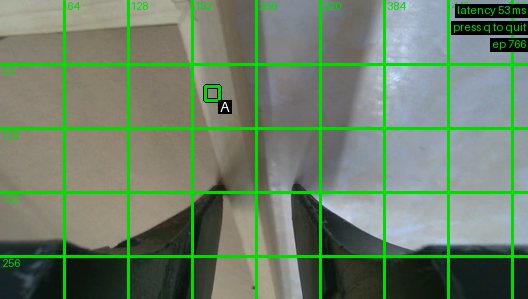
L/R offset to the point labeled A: left 1.7 centimeters
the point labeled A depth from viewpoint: 11.1 centimeters
